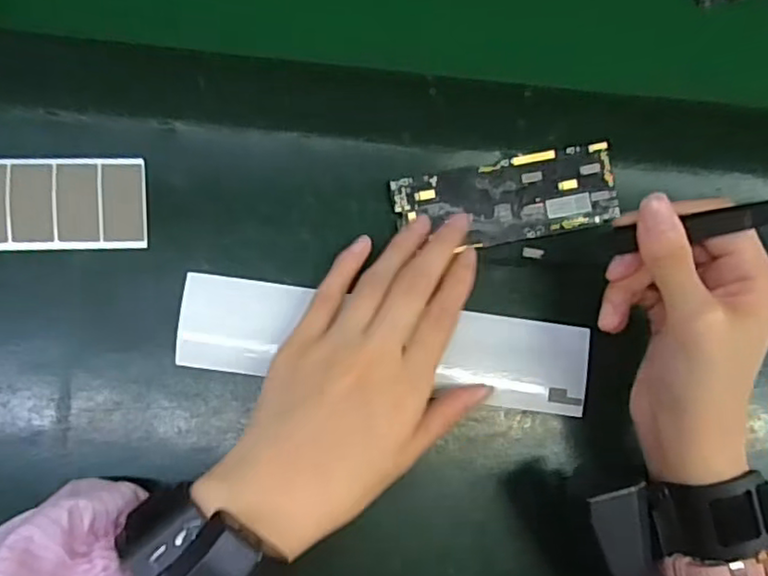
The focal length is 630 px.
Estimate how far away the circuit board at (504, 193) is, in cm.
34.5
